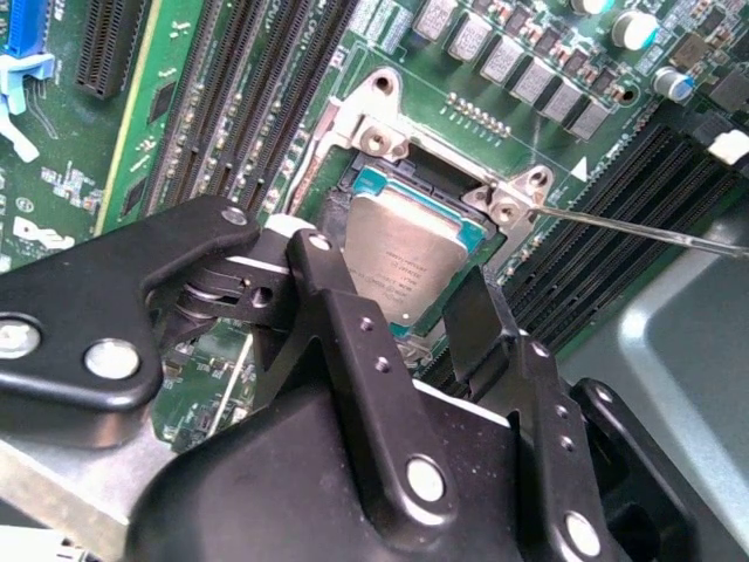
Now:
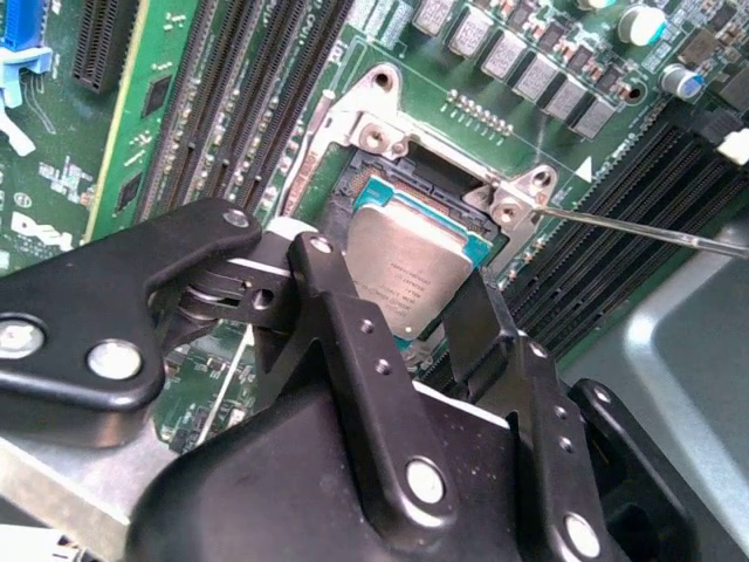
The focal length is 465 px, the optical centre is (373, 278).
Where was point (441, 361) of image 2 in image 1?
[441, 357]
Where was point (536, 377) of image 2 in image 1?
[538, 377]
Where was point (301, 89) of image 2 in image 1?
[303, 94]
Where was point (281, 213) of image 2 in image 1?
[283, 215]
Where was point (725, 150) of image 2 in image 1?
[715, 150]
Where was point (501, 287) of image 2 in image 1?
[500, 284]
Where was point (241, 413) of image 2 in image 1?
[244, 412]
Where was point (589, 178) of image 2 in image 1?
[584, 178]
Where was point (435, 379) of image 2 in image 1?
[435, 375]
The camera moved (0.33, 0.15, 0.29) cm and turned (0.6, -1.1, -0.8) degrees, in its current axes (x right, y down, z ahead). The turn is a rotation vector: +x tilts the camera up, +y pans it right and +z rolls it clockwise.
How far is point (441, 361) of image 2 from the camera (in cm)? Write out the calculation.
In image 1: (441, 357)
Lens distortion: small
Corrected for the turn = (441, 357) rotated by (-0.6, 1.1, 0.8) degrees = (449, 363)
Shift in x = 449 - 441 = 8 px, too small to triangulate
Estimated depth ≈ 18.3 cm
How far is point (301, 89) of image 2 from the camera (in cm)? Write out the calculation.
In image 1: (303, 94)
Lens distortion: small
Corrected for the turn = (303, 94) rotated by (-0.6, 1.1, 0.8) degrees = (315, 99)
Shift in x = 315 - 301 = 14 px
Pixels from centre = 315 - 373 = -58 px
Depth = (focal length · move right - pixels from centre · move ahead) / shift = (465 · 0.33 - (-58) · 0.29) / 14 = (153.45 - (-16.82)) / 14 = 170.27 / 14 = 12.2 cm
